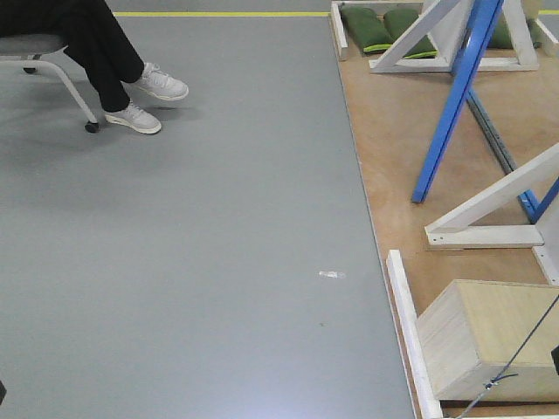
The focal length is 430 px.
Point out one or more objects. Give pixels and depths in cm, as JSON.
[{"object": "wooden platform base", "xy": [521, 107], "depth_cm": 205.2}, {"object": "grey office chair", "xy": [37, 45], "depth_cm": 168.2}]
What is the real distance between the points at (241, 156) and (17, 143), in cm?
106.0
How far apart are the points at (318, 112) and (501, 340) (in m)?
1.388
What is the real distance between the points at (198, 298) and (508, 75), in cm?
191.5
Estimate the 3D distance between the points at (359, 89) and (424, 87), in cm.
34.3
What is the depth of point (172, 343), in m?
1.335
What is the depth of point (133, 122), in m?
1.984
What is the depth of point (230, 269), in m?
1.510
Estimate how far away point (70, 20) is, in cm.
159.9
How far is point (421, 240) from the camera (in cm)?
154.8
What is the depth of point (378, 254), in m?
1.527
